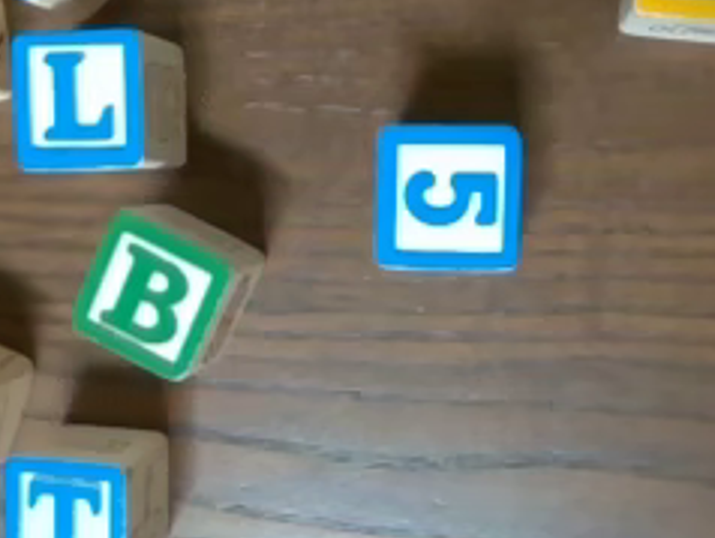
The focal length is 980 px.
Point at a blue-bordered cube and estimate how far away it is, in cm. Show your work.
Location: (452, 169)
Edges: (450, 127), (450, 272)
Span in pixels = 272 − 127 = 145 px
Actual span ≈ 3.0 cm
Distance from the camera = focal length × actual span / span in pixels = 980 × 3.0 / 145 = 20.3 cm
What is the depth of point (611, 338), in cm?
23.1
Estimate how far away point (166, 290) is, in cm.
21.6
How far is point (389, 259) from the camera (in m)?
0.207
